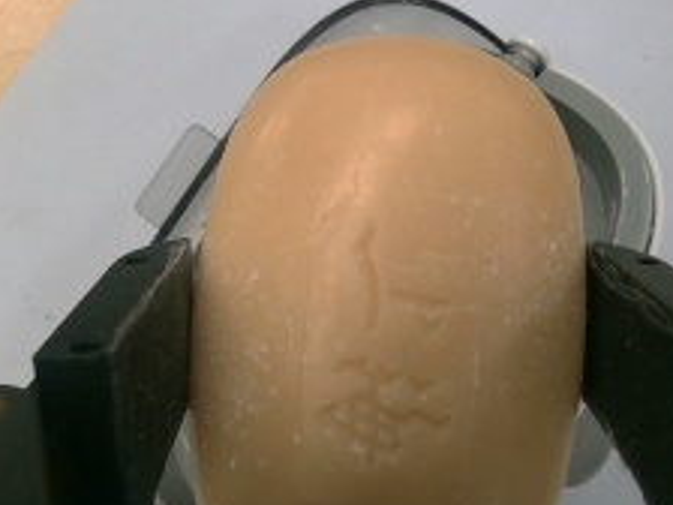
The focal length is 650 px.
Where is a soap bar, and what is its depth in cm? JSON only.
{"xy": [389, 317], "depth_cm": 7.9}
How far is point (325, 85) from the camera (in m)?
0.088
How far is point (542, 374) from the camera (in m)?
0.085
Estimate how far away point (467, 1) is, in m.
0.192
